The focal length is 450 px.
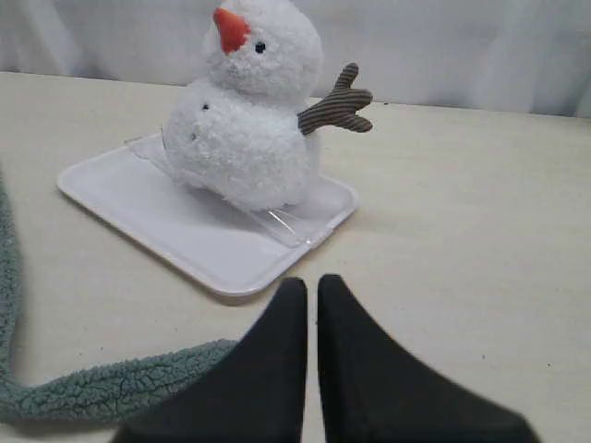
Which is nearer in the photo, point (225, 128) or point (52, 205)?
point (225, 128)

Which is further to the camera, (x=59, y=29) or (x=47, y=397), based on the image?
(x=59, y=29)

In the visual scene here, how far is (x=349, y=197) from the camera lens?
48.3 centimetres

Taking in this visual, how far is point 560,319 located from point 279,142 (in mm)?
270

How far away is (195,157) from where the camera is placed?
401 mm

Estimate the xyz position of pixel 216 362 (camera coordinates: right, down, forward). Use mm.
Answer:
(-51, 104, 300)

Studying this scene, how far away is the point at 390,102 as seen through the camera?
0.732 meters

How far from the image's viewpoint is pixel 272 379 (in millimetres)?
68

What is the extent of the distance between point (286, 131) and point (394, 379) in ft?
1.096

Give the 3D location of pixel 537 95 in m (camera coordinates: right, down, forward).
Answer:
(0.382, -0.170, 0.721)

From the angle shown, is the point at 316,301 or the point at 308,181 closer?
the point at 316,301

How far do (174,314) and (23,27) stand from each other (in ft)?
1.884

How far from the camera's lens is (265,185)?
1.312 ft

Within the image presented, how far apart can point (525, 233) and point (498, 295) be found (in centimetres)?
11.1

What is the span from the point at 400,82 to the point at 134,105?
0.400 metres

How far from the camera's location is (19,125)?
565 millimetres

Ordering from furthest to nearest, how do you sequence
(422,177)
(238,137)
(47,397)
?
1. (422,177)
2. (238,137)
3. (47,397)

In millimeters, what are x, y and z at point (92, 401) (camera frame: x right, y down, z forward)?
(-120, 118, 273)

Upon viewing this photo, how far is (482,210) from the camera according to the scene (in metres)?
0.492

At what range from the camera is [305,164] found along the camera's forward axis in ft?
1.366

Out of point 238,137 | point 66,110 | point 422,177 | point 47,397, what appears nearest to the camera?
point 47,397

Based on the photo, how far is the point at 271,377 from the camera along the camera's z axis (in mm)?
69

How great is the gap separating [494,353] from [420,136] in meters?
0.361
